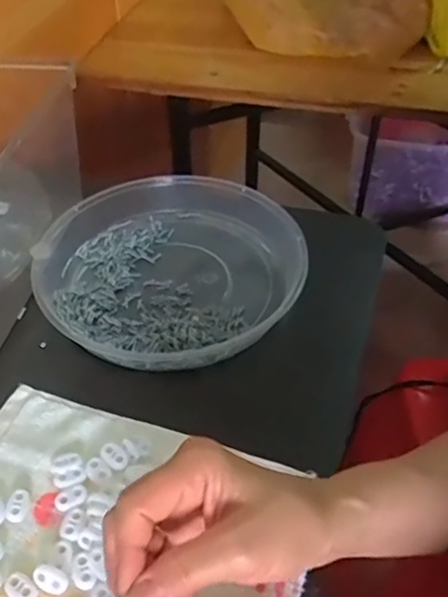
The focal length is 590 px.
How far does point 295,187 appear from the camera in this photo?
1662 mm

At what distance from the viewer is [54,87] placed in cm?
56.0

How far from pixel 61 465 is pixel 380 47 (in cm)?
74.1

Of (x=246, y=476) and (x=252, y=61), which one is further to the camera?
(x=252, y=61)

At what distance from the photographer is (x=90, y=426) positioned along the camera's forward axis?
1.406 feet

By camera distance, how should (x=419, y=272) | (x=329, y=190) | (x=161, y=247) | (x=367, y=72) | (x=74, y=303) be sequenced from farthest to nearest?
1. (x=329, y=190)
2. (x=419, y=272)
3. (x=367, y=72)
4. (x=161, y=247)
5. (x=74, y=303)

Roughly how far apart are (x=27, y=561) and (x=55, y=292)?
24.2 cm

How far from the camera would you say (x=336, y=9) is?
0.873m

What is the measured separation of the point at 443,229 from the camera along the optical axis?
6.045 ft

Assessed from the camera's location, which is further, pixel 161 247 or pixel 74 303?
pixel 161 247

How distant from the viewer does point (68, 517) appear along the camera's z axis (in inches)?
14.79

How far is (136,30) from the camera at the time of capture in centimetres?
106.5

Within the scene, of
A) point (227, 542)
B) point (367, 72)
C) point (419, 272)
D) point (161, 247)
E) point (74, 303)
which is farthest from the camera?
point (419, 272)

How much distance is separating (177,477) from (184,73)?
750 mm

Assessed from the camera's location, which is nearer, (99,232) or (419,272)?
(99,232)

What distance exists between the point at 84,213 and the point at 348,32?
0.527 m

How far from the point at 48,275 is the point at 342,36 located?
0.599 meters

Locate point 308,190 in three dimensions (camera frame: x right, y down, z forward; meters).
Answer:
(0.215, -0.281, 1.610)

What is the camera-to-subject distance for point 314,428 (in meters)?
0.890

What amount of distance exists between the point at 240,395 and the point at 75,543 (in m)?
0.508

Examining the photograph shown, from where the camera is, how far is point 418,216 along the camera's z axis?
1.785 meters

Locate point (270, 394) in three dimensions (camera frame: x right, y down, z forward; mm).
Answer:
(63, 139, 857)

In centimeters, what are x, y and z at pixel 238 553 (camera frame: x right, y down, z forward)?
(0.6, 11.7, 27.1)
